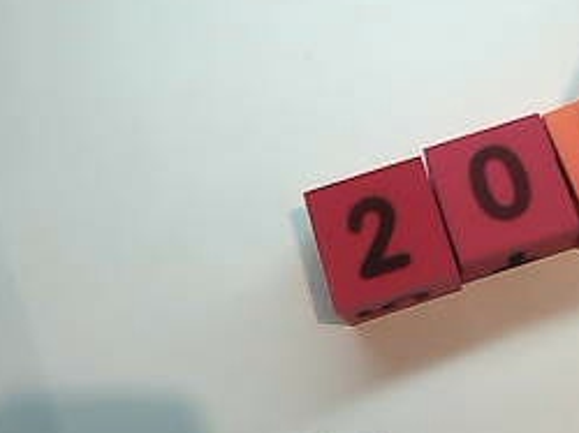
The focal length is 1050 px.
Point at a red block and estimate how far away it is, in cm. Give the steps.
Location: (503, 193)
Endpoints: (483, 132), (526, 260)
Apparent span = √((526 - 483)² + (260 - 132)²) = 135 px
Physical span ≈ 5.4 cm
Depth = focal length · physical span / apparent span = 1050 · 5.4 / 135 = 42.0 cm
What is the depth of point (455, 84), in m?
0.492
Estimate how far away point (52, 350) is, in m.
0.458
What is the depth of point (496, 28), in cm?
50.1
